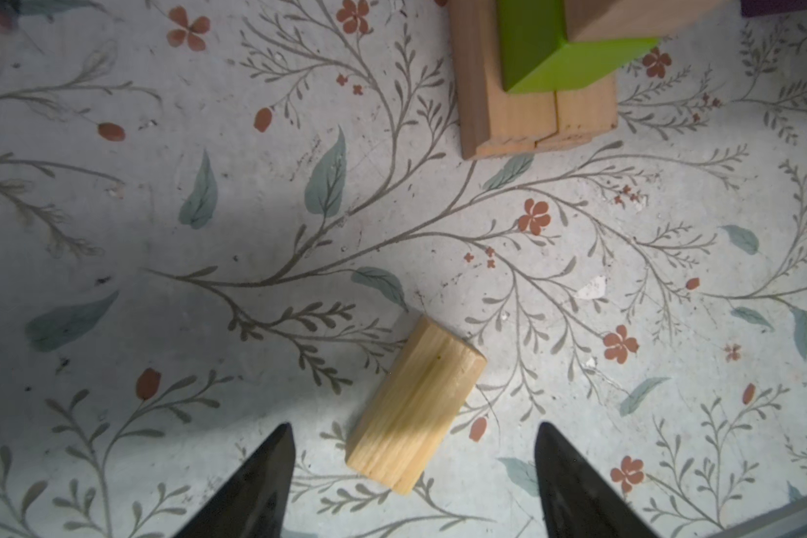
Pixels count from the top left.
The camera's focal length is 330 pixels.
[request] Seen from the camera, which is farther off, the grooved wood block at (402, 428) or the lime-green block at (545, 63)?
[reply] grooved wood block
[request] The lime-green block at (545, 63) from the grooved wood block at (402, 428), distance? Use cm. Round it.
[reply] 12
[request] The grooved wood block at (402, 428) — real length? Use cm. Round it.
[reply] 6
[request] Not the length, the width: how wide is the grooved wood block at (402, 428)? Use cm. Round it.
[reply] 3
